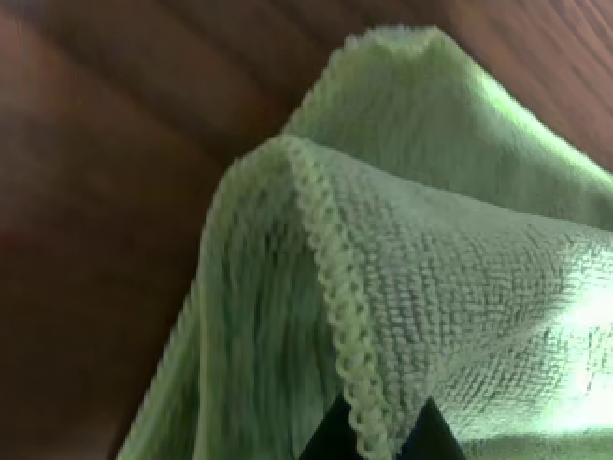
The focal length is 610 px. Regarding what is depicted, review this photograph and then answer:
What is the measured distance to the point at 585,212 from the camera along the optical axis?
6.62 inches

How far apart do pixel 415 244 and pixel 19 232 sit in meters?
0.060

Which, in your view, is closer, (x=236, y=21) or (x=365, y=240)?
(x=365, y=240)

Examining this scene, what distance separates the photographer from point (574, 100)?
0.161 meters

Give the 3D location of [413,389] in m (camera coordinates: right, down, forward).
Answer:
(0.014, 0.021, 0.080)

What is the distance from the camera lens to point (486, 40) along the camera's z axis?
14.0 centimetres

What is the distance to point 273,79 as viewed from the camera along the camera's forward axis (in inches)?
4.48

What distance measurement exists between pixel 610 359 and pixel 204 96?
0.120 meters

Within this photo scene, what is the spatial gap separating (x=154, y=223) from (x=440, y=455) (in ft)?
0.204

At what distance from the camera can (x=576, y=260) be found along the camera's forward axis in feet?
0.408

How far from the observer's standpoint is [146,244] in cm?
10.7

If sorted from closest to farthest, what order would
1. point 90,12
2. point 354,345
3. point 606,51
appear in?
point 354,345
point 90,12
point 606,51

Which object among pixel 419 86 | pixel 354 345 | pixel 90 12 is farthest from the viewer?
pixel 419 86

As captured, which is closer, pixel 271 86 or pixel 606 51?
pixel 271 86

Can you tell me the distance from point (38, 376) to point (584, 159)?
0.143 metres

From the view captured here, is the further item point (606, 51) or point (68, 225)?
point (606, 51)

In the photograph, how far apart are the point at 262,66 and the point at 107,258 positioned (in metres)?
0.043

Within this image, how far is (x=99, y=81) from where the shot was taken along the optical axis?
99 millimetres

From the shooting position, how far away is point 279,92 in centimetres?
11.5

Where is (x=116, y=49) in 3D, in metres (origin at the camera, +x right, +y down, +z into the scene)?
(-0.030, -0.029, 0.099)

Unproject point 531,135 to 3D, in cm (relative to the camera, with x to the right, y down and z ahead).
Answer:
(5.8, -2.4, 15.0)

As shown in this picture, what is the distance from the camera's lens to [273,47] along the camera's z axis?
0.113 m
